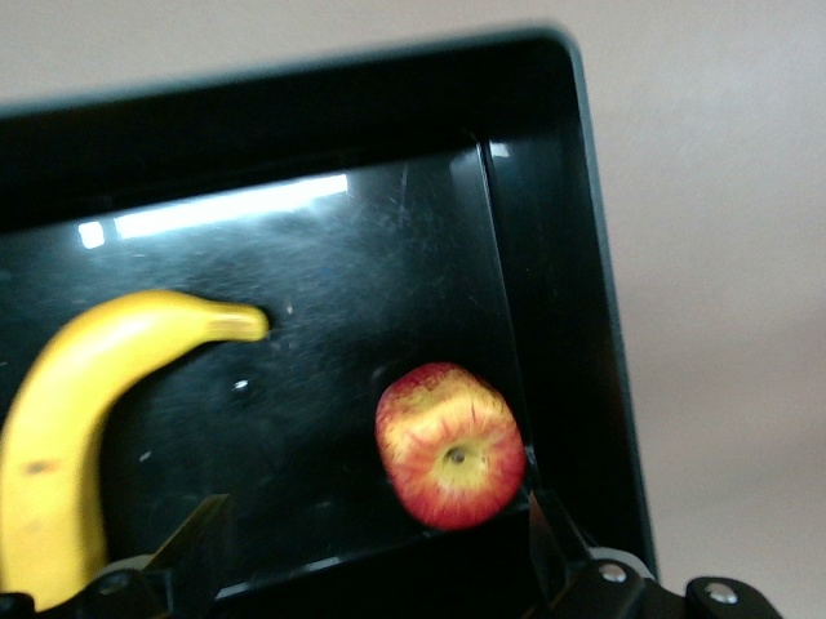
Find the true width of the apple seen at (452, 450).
About 2.4 inches

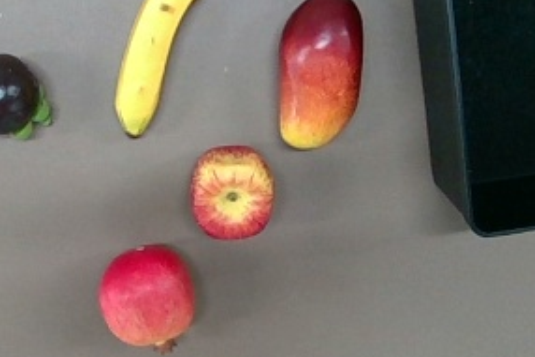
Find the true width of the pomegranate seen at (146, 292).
About 2.9 inches

